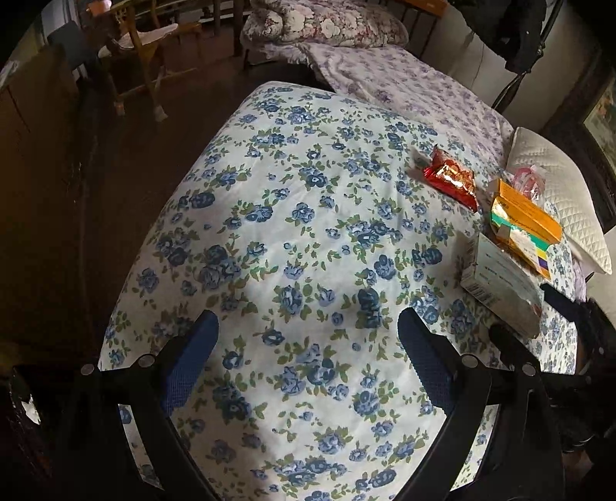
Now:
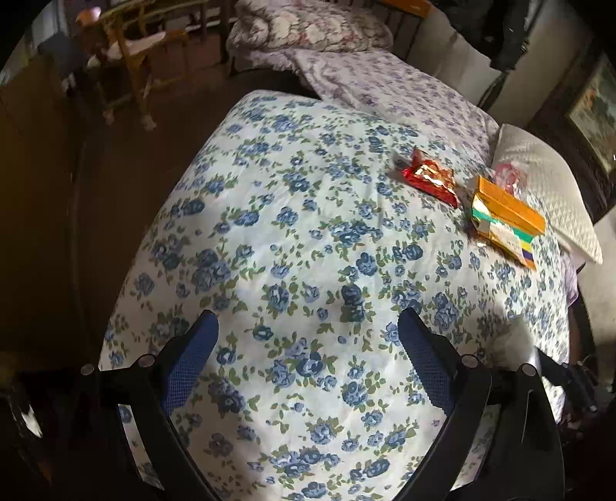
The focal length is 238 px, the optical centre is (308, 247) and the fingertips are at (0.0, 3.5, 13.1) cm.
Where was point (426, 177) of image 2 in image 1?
[446, 178]
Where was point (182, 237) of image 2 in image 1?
[190, 231]
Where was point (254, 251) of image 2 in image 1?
[267, 249]
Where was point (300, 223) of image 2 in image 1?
[317, 221]
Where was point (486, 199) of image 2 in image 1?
[505, 203]
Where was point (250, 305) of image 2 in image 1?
[260, 307]
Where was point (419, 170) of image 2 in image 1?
[440, 170]
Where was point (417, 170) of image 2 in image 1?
[438, 170]
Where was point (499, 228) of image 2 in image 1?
[517, 234]
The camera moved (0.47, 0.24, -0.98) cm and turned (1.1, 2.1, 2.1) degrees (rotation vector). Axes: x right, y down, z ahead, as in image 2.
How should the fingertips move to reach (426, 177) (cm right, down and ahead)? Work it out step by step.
Match in image 1: (446, 178)
Lens distortion: too large to triangulate
Depth by eye ≈ 18.3 cm
Right of the camera ≈ 10.3 cm
Down from the camera ≈ -6.1 cm
Offset = (right, down, depth) - fingertips = (10.3, -6.1, 18.3) - (0.0, 3.5, 13.1) = (10.3, -9.6, 5.2) cm
Would closing now pinch that exact spot? no
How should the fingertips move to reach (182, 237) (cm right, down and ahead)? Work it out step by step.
Match in image 1: (190, 231)
Lens distortion: too large to triangulate
Depth by eye ≈ 14.8 cm
Right of the camera ≈ -8.7 cm
Down from the camera ≈ -0.7 cm
Offset = (right, down, depth) - fingertips = (-8.7, -0.7, 14.8) - (0.0, 3.5, 13.1) = (-8.7, -4.2, 1.7) cm
Would closing now pinch that exact spot? no
